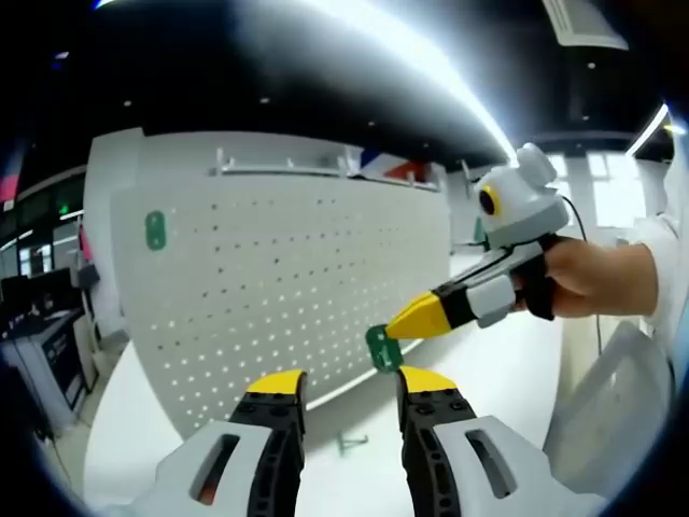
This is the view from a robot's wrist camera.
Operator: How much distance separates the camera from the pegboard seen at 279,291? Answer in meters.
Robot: about 0.301 meters
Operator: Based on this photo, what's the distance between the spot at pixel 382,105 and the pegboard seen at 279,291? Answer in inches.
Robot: about 117.6 inches
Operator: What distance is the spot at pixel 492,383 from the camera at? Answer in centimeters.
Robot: about 31.2 centimeters
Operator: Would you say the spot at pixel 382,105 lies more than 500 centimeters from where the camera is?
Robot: no
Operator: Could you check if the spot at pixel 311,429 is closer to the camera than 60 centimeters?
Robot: yes
